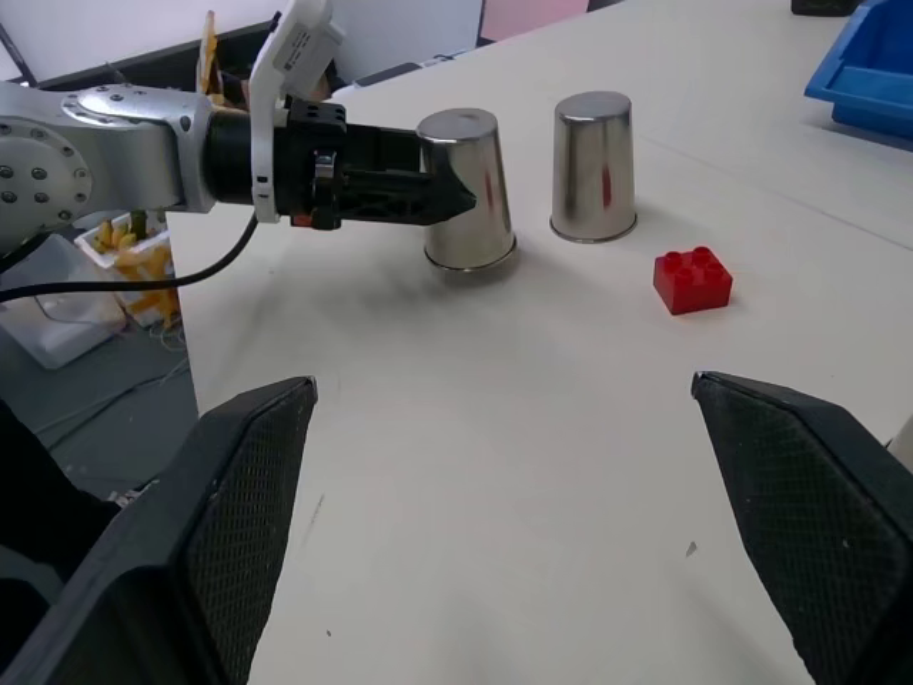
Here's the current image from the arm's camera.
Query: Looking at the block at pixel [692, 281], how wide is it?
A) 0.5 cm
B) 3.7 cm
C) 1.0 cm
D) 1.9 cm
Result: B)
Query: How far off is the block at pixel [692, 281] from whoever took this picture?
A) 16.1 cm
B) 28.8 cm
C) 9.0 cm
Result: B)
